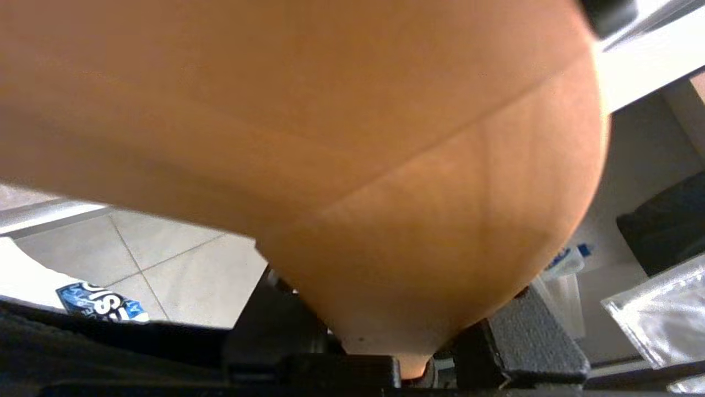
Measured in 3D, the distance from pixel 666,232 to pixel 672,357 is 31.7 cm.
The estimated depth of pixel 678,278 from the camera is 65.5 cm.
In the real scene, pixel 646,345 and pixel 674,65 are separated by 68.7 cm, point to point.
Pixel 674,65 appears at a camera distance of 90.7 cm.
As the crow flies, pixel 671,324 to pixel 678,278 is 9.3 cm.
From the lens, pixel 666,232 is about 86.3 cm away.
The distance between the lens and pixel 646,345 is 69.7 cm.
